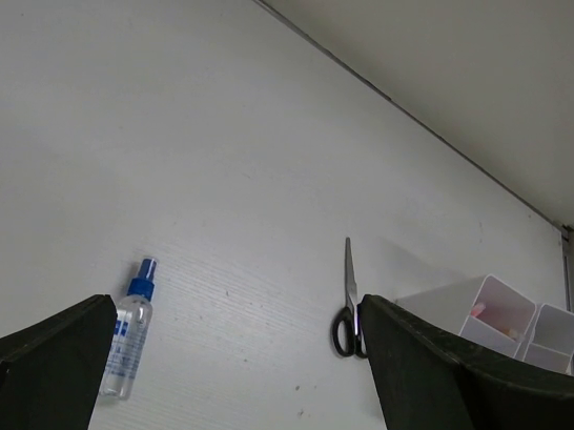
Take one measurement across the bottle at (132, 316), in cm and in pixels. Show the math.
Actual span ≈ 12.5 cm
Opposite edges: (116, 397), (144, 260)
Apparent span = √((144 − 116)² + (397 − 260)²) = 140 px
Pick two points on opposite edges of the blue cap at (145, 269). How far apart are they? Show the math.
Actual span ≈ 3.7 cm
Opposite edges: (139, 294), (149, 257)
Apparent span = √((149 − 139)² + (294 − 257)²) = 38 px
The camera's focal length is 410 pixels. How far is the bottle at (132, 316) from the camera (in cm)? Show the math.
Distance = focal length × actual span / apparent span = 410 × 12.5 / 140 = 36.6 cm
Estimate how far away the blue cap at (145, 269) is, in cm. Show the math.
Distance = focal length × actual span / apparent span = 410 × 3.7 / 38 = 39.9 cm
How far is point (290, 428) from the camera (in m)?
0.437
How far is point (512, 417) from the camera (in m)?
0.063
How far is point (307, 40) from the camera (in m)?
0.617
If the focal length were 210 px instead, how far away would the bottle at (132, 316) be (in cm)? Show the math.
Distance = focal length × actual span / apparent span = 210 × 12.5 / 140 = 18.8 cm
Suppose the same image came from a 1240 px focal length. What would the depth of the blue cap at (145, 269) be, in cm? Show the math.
Distance = focal length × actual span / apparent span = 1240 × 3.7 / 38 = 120.7 cm
